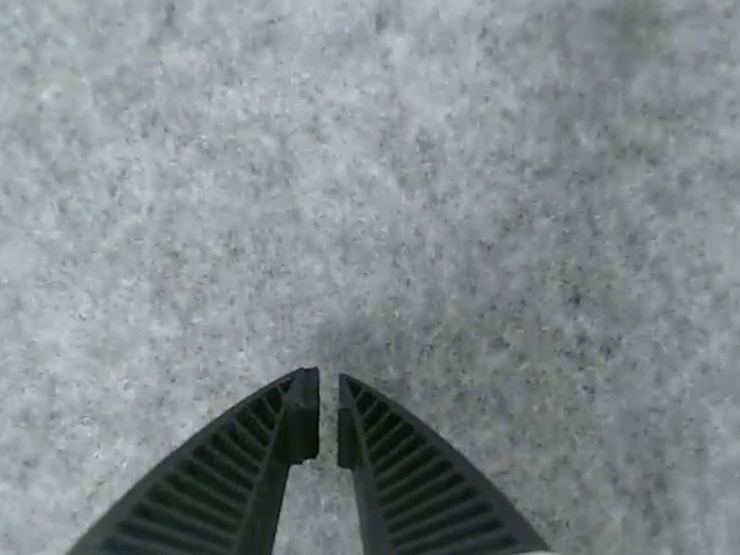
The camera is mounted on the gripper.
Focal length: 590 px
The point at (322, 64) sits 14.6 centimetres from the camera.
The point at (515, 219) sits 14.1 centimetres from the camera.
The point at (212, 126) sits 14.5 centimetres from the camera.
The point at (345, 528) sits 13.3 centimetres from the camera.
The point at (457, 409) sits 13.6 centimetres from the camera.
